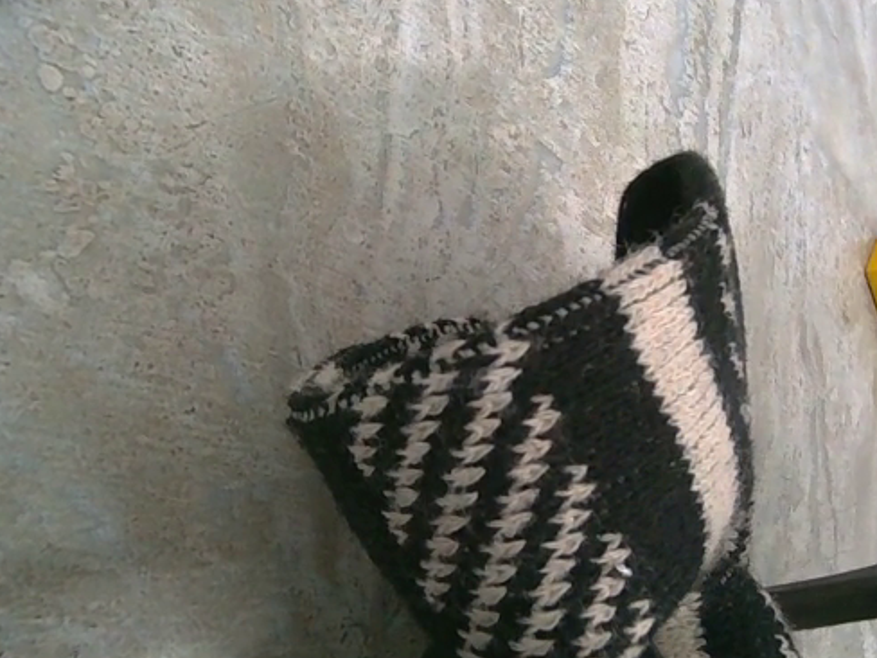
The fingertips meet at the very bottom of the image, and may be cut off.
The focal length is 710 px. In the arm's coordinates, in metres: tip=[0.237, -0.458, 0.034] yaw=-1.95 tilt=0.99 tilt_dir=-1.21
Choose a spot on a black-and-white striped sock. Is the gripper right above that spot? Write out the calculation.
Black-and-white striped sock: at (549, 473)
Where the gripper would land: (415, 605)
Offset right in the image ~ -0.024 m, after correcting for the viewing angle (in raw pixels, the point is right of the landing spot)
Offset up in the image ~ 0.020 m
Image right, in the arm's axes = (cos(yaw), sin(yaw)) = (cos(-1.95), sin(-1.95)) = (-0.370, -0.929)
Image up, in the arm's axes = (-sin(yaw), cos(yaw)) = (0.929, -0.370)
Move = offset right * image right + offset up * image up = -0.024 * (-0.370, -0.929) + 0.020 * (0.929, -0.370) = (0.027, 0.015) m
New position = tip + move = (0.237, -0.458) + (0.027, 0.015) = (0.264, -0.443) m
Length of the move = sqrt(0.027**2 + 0.015**2) = 0.031 m
Lined up (within 0.02 m)? 0.031 >= 0.02, so no
